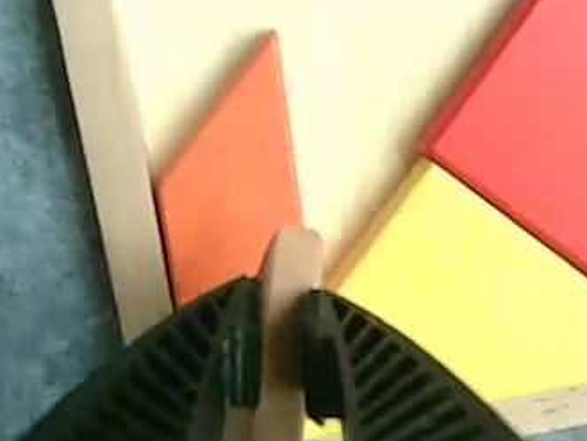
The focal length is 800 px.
the depth at the yellow triangle at pixel (489, 297)? Approximately 15.4 cm.
distance from camera to the red triangle at pixel (580, 118)? Approximately 14.7 cm.
How far from the camera would you say point (33, 227) is? Approximately 15.3 cm.
Say the depth of point (297, 159). Approximately 15.2 cm.
Range to point (247, 50)? Approximately 14.6 cm.
Estimate the extra distance from the camera to point (227, 152) compared with point (118, 436). Approximately 5.0 cm.
Measure the straight-line distance from the red triangle at pixel (580, 118) to the yellow triangle at pixel (489, 297). Approximately 3.8 cm.
